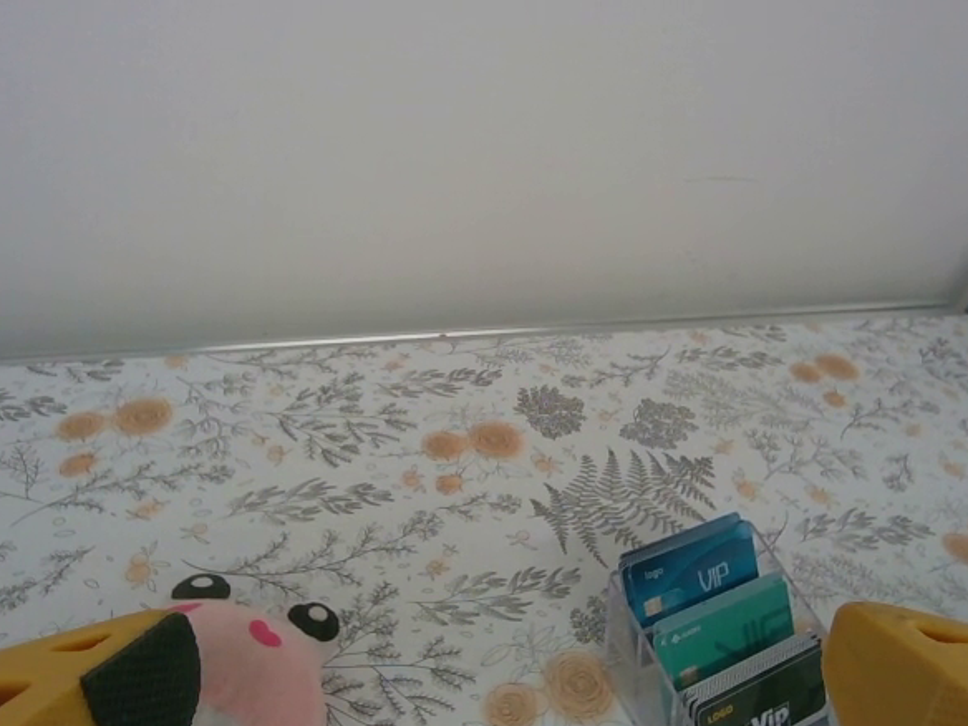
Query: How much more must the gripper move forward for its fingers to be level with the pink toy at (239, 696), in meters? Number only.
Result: 0.116
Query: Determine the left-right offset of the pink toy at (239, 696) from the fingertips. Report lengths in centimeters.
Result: left 10.8
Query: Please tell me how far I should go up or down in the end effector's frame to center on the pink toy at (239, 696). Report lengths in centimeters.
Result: down 15.3
